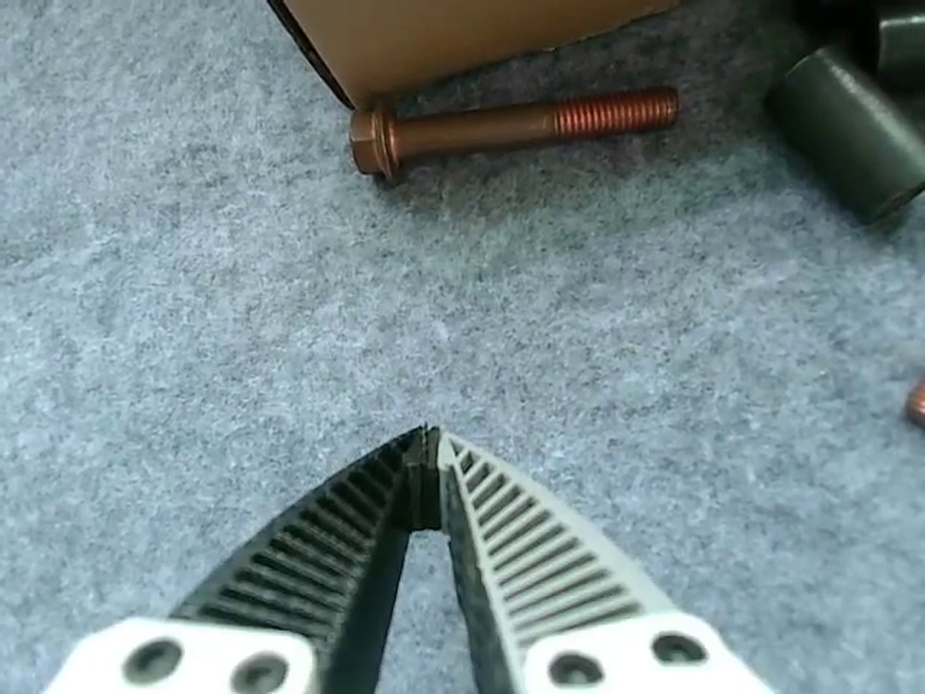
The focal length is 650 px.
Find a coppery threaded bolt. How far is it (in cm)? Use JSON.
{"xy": [508, 127], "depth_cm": 14.2}
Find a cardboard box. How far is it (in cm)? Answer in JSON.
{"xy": [463, 28], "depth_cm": 13.5}
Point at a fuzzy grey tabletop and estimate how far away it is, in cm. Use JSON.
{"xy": [172, 291], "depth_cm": 15.5}
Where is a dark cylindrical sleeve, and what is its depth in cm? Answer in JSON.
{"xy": [854, 122], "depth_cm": 11.9}
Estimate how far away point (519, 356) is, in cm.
13.8
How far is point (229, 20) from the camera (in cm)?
16.6
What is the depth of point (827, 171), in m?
0.127
